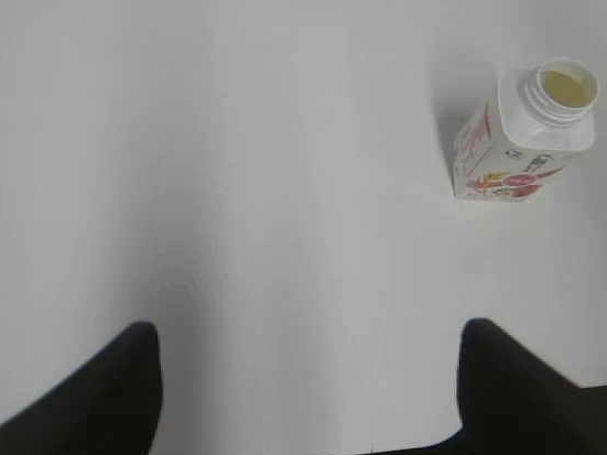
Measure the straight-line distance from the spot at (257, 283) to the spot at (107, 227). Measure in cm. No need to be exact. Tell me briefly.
Close to 12cm.
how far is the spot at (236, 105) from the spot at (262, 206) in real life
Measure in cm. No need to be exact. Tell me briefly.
Approximately 9cm.
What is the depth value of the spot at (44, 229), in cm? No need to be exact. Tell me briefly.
Close to 40cm.
